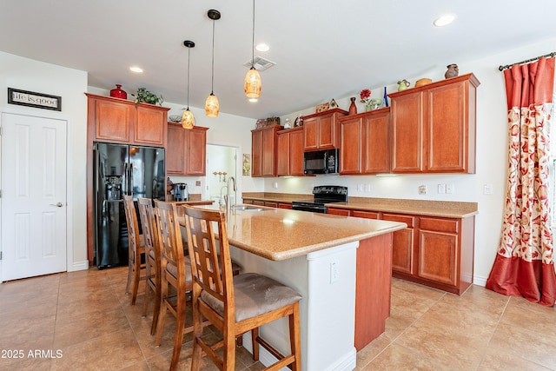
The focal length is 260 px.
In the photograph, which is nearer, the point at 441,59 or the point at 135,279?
the point at 135,279

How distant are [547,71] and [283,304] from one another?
344cm

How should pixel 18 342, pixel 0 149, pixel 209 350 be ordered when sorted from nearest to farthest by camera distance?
pixel 209 350, pixel 18 342, pixel 0 149

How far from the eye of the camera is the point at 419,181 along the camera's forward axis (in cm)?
367

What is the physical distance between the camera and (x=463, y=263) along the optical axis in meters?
2.89

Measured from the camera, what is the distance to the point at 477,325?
2.24 meters

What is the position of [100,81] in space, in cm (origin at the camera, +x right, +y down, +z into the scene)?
(-264, -155, 392)

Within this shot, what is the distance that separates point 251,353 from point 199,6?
2.78 meters

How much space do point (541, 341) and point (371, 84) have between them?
3.43 meters

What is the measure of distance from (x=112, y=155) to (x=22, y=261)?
165 cm

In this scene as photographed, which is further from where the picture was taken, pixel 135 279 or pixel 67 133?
pixel 67 133

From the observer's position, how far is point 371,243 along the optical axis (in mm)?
1865

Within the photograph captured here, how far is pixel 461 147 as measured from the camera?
9.70 feet

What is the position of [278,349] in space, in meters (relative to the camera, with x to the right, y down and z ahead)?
(0.00, 1.02, 1.64)

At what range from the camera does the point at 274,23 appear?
2.50 metres

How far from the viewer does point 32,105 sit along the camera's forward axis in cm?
328

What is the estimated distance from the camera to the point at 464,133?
294 cm

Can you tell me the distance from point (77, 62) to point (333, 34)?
3173 mm

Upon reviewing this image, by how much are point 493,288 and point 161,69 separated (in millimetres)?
4821

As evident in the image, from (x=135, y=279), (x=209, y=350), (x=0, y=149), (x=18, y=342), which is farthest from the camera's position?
(x=0, y=149)

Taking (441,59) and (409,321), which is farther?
(441,59)

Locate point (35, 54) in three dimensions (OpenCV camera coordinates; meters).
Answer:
(-2.90, -1.56, 3.15)

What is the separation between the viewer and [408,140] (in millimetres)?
3408
